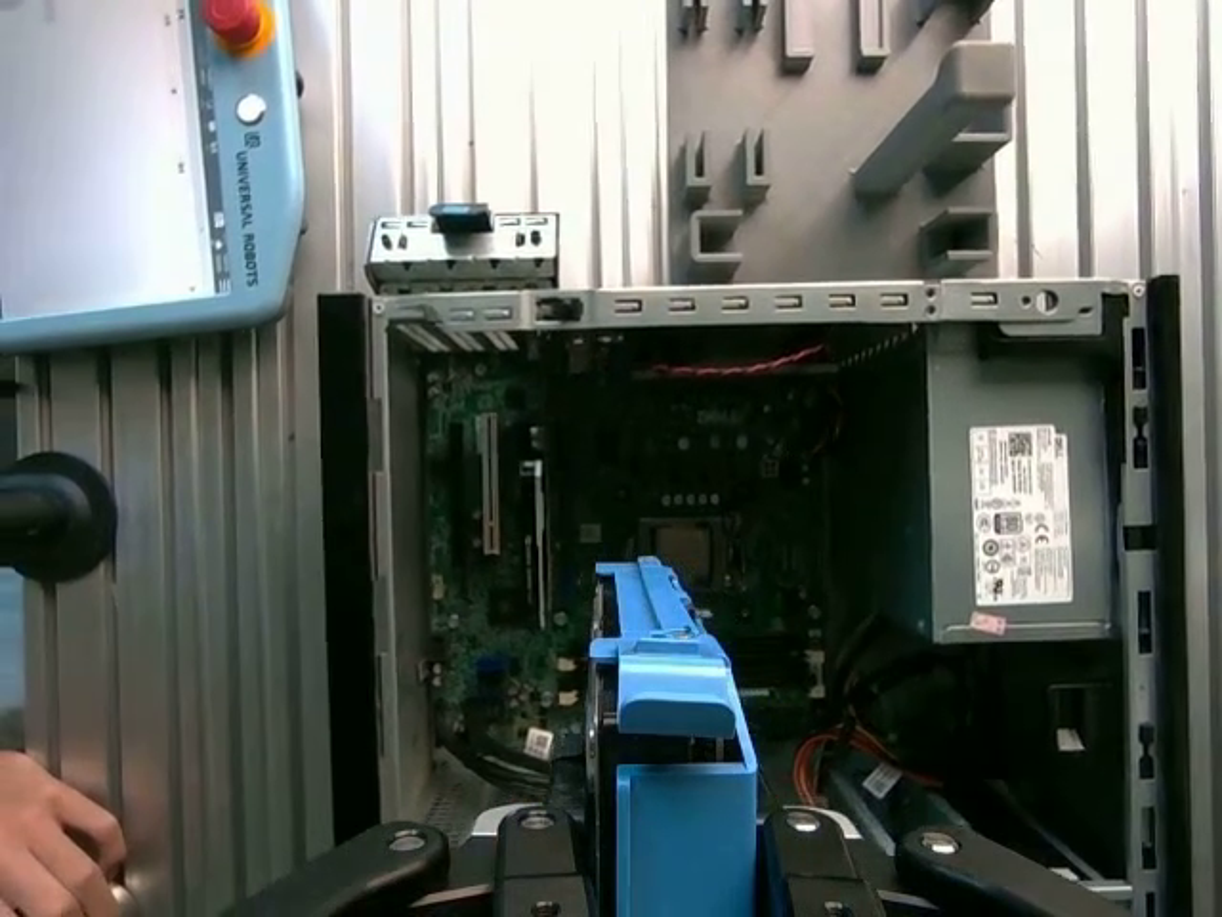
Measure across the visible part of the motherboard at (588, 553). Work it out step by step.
Physical size: about 24.7 cm
Edge pixels: (428, 556), (827, 549)
Apparent size = sqrt((827 - 428)^2 + (556 - 549)^2) = 399 px
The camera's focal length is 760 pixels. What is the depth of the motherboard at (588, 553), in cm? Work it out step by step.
Distance from the camera = focal length * physical size / apparent size = 760 * 24.7 / 399 = 47.0 cm
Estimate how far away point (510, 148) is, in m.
0.486
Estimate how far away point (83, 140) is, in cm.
45.5
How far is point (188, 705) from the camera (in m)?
0.484
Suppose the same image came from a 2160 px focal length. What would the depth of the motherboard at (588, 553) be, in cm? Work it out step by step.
Distance from the camera = focal length * physical size / apparent size = 2160 * 24.7 / 399 = 133.7 cm
